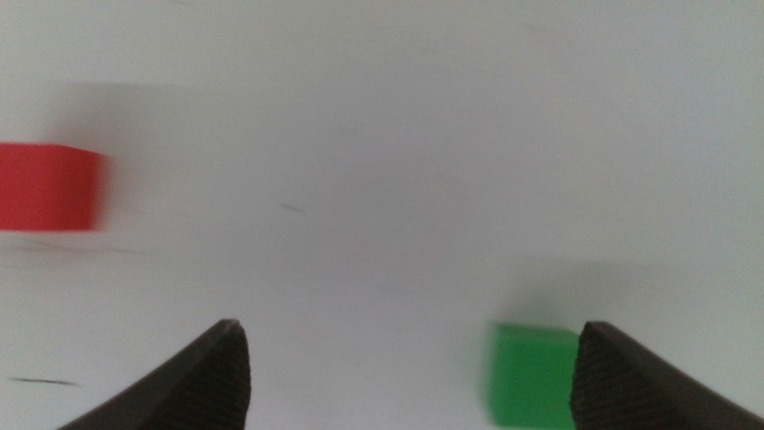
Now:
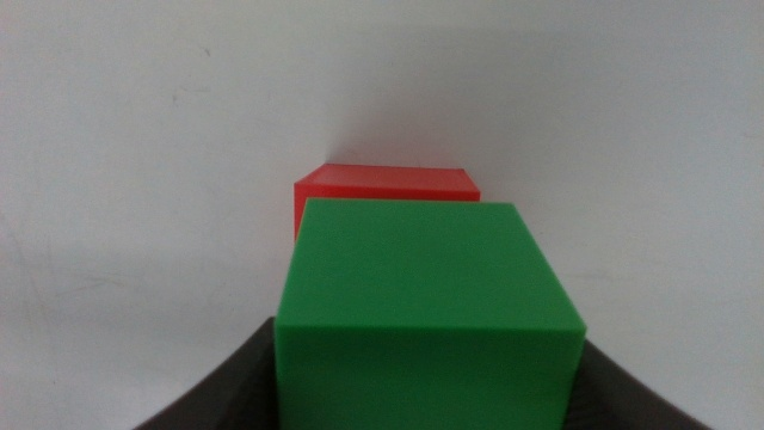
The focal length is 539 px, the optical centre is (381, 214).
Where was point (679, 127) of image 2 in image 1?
[196, 116]
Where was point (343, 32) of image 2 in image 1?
[17, 67]
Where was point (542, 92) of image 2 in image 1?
[122, 97]
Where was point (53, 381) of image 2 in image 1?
out of view
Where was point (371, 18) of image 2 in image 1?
[32, 59]
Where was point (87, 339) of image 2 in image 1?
out of view
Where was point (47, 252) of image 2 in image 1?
out of view
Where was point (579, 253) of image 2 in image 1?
[148, 188]
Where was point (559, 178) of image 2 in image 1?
[134, 144]
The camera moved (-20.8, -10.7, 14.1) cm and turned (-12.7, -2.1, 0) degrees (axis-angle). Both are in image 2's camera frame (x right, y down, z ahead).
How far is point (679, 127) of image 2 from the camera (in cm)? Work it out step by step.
Same point in image 1: (196, 116)
Lens distortion: small
Corrected for the turn = (196, 116) rotated by (12.7, 2.1, 0) degrees = (206, -13)
Parallax in x = 206 - 679 = -473 px
Pixels from centre = 206 - 381 = -175 px
Depth = (focal length * move right - pixels from centre * move ahead) / parallax = (539 * (-20.8) - (-175) * 14.1) / (-473) = (-11211.2 - (-2467.5)) / (-473) = -8743.7 / (-473) = 18.5 cm
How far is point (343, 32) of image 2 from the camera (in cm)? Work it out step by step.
Same point in image 1: (17, 67)
Lens distortion: small
Corrected for the turn = (17, 67) rotated by (12.7, 2.1, 0) degrees = (14, -66)
Parallax in x = 14 - 343 = -329 px
Pixels from centre = 14 - 381 = -367 px
Depth = (focal length * move right - pixels from centre * move ahead) / parallax = (539 * (-20.8) - (-367) * 14.1) / (-329) = (-11211.2 - (-5174.7)) / (-329) = -6036.5 / (-329) = 18.3 cm
